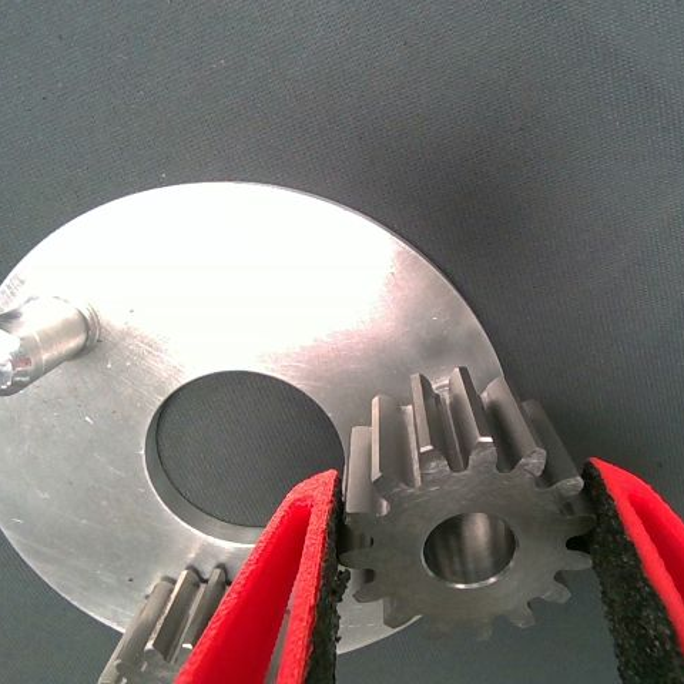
How far from the gear at (x=465, y=535) is the silver disc at (x=237, y=328)?

Roughly 7 centimetres.

With the gripper opened to 5 centimetres, will the gear at (x=465, y=535) fit between the fingers? True or false?

True.

How far is the gear at (x=465, y=535) from me, looking through this camera?

Close to 9 centimetres.

Looking at this photo, what's the depth of the silver disc at (x=237, y=328)?

13 centimetres, roughly.

